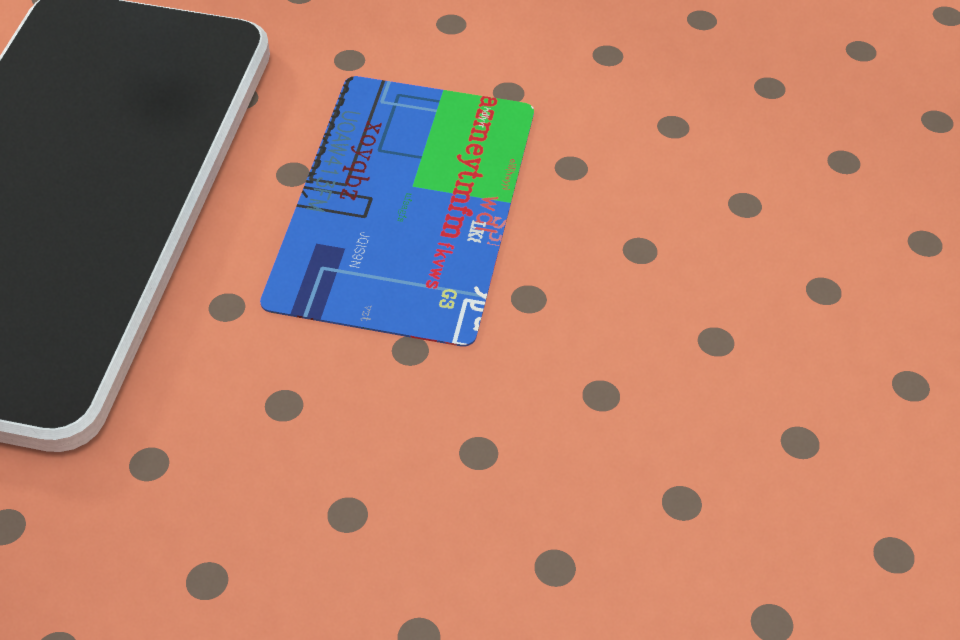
> I need to know which of the spot at [237, 381] and the spot at [540, 135] is farther from the camera. Answer in JSON.
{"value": "spot at [540, 135]"}
> What's the camera depth reading for the card at [402, 212]? (in cm) Answer in JSON.
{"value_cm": 36.0}
> What distance separates the spot at [118, 160] from the camera? (in cm) Answer in JSON.
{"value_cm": 35.8}
